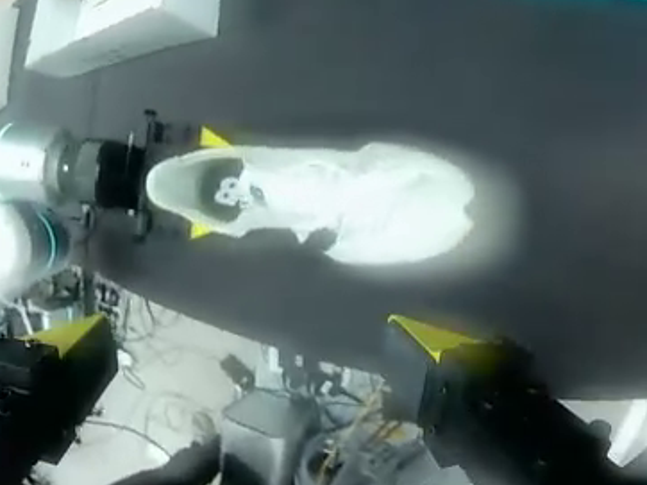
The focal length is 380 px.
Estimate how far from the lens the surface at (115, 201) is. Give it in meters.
0.347 meters
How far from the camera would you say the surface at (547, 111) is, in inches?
11.3 inches
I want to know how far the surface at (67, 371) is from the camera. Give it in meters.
0.076 meters
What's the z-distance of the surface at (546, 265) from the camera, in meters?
0.309 meters
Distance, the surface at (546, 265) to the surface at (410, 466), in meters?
0.866 meters
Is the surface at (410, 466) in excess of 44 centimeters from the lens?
Yes
